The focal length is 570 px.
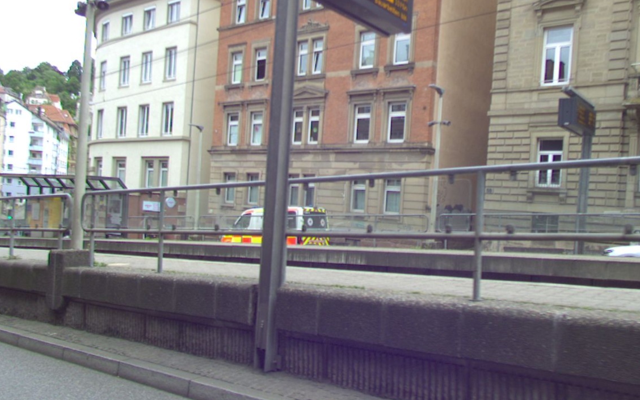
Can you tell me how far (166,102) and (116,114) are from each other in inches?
224

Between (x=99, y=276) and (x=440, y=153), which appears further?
(x=440, y=153)

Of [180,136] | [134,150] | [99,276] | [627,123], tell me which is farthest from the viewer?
[134,150]

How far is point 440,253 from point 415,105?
13978mm

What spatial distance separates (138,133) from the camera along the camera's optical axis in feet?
127

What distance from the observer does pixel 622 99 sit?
20009 millimetres

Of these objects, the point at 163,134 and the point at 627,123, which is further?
the point at 163,134

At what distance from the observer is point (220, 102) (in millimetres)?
33529

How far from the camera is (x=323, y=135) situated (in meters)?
28.5

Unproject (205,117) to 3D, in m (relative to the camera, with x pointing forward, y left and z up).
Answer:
(36.98, 7.43, 5.19)

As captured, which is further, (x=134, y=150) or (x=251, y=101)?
(x=134, y=150)

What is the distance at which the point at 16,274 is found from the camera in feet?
24.8

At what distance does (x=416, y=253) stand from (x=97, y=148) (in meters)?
35.0

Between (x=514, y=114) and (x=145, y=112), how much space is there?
2536 cm

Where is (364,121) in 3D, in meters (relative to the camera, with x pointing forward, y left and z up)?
(29.71, -2.36, 4.01)

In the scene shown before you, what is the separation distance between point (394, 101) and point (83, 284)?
21.2 metres

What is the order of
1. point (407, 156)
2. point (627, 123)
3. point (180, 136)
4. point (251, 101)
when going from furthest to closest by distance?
point (180, 136) → point (251, 101) → point (407, 156) → point (627, 123)

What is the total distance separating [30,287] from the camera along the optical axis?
24.0ft

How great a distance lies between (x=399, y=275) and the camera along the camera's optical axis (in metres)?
5.70

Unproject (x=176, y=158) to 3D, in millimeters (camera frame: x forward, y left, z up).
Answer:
(35846, 9043, 2582)

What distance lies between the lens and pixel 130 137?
39.1 meters

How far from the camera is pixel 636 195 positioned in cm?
1980

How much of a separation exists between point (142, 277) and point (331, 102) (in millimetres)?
23293
